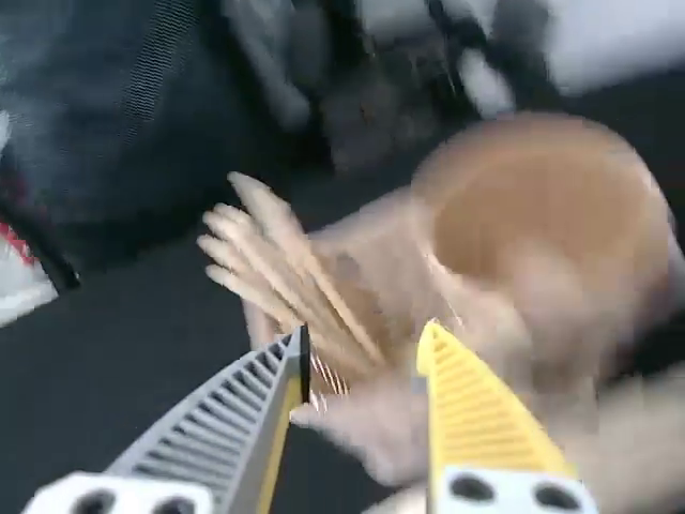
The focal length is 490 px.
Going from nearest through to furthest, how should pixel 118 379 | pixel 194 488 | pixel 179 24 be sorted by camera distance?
pixel 194 488 → pixel 118 379 → pixel 179 24

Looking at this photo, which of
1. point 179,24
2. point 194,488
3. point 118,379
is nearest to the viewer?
point 194,488

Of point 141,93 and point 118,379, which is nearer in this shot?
point 118,379

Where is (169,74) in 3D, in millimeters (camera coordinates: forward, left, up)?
(510, 168, 185)

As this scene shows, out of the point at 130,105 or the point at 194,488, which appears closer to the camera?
the point at 194,488

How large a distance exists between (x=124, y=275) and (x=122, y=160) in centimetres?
17.8

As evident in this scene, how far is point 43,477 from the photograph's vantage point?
1.172ft

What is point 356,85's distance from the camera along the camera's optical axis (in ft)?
4.530

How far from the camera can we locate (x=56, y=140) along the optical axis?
0.528m

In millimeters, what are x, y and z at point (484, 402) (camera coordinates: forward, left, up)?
(97, -31, -30)

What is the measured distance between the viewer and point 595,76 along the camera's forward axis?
0.419 m

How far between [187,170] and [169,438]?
55.1 cm

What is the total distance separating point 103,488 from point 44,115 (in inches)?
21.05

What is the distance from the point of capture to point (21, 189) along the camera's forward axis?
1.993 feet

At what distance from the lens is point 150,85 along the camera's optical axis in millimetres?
509

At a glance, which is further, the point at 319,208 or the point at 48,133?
the point at 48,133

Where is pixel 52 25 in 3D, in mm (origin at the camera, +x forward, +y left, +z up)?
(432, 247, 201)

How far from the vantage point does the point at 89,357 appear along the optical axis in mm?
404

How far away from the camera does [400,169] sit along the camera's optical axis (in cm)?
41.9

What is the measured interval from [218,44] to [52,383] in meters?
0.365

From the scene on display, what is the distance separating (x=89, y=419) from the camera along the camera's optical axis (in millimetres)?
371

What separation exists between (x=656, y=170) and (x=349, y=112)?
1.048 metres

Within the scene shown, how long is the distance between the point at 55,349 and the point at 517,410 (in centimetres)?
42.7
